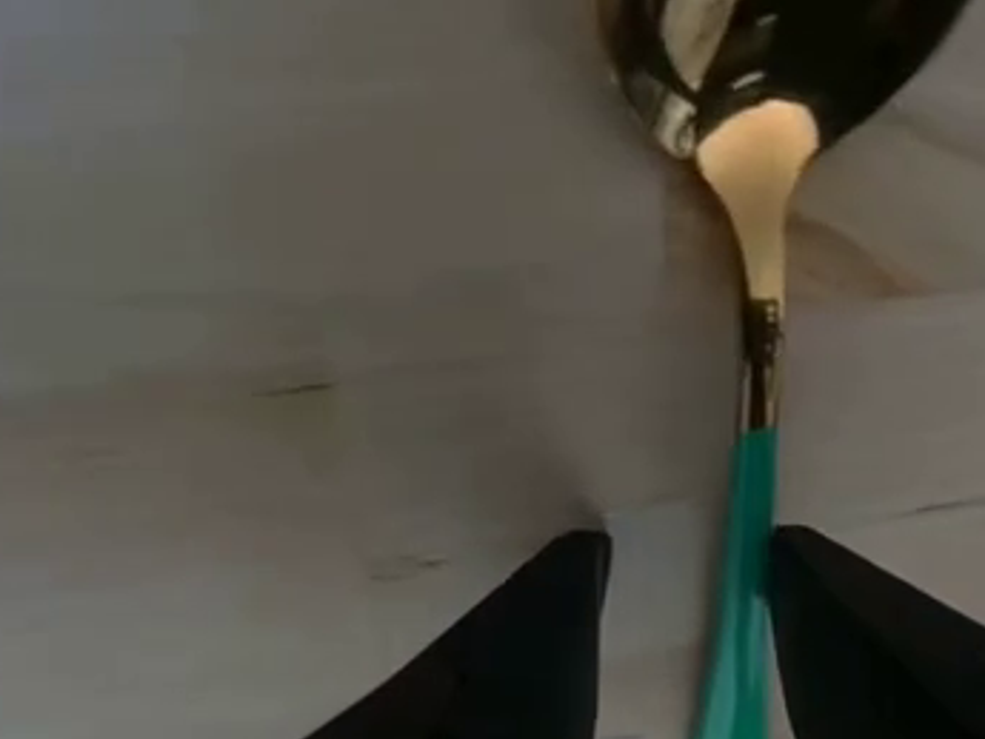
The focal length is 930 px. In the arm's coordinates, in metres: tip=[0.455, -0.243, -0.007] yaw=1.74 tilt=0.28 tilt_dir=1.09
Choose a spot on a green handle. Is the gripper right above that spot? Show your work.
Green handle: pixel (732, 683)
Where the gripper would land: (689, 580)
Offset right in the picture: about 0.001 m
Offset up in the picture: about -0.005 m
Picture right, in the arm's axes = (cos(yaw), sin(yaw)) = (cos(1.74), sin(1.74)) = (-0.168, 0.986)
Picture up, in the arm's axes = (-sin(yaw), cos(yaw)) = (-0.986, -0.168)
Move = offset right * picture right + offset up * picture up = 0.001 * (-0.168, 0.986) + (-0.005) * (-0.986, -0.168) = (0.005, 0.002) m
New position = tip + move = (0.455, -0.243) + (0.005, 0.002) = (0.460, -0.241) m
Distance to move = sqrt(0.005^2 + 0.002^2) = 0.005 m
Lined up (within 0.02 m)? 0.005 < 0.02, so yes
